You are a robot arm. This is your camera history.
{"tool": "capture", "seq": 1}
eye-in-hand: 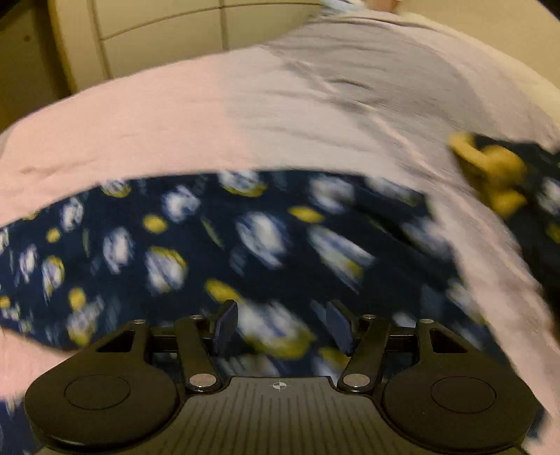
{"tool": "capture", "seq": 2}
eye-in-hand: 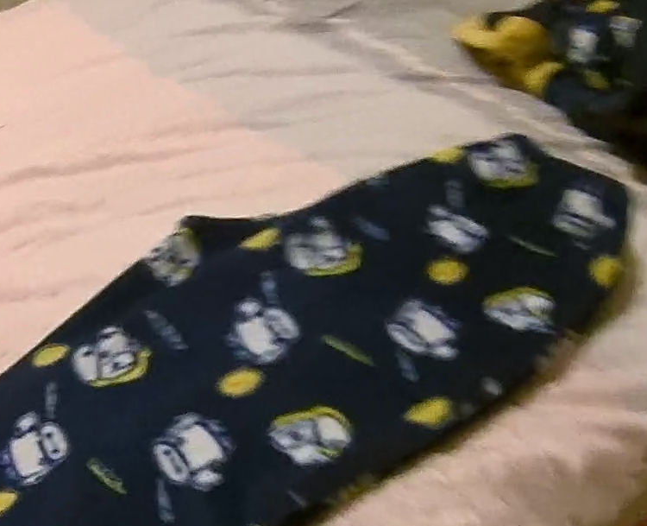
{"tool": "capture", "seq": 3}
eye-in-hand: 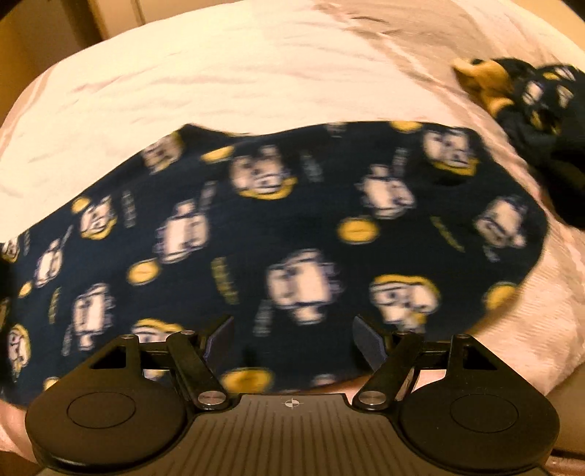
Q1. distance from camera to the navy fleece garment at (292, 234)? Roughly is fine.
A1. Roughly 0.22 metres.

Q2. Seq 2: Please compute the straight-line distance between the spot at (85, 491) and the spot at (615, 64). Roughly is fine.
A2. Roughly 0.69 metres in a straight line.

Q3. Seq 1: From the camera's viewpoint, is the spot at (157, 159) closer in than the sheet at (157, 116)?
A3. Yes.

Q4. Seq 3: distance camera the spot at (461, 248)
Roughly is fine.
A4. About 0.20 metres from the camera.

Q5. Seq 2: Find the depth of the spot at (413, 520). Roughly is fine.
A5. It's about 0.37 metres away.

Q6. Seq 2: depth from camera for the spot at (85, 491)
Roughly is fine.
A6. 0.38 metres or so.

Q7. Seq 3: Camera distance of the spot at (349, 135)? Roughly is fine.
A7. The camera is 0.24 metres from the spot at (349, 135).

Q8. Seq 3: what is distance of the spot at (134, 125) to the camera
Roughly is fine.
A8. It's 0.36 metres away.

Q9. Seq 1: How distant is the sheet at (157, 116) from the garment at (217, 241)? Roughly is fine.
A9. Close to 0.37 metres.

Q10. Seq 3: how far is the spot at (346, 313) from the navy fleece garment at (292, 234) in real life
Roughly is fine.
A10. Close to 0.08 metres.

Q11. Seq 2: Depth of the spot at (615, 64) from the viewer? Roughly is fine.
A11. 0.67 metres from the camera.

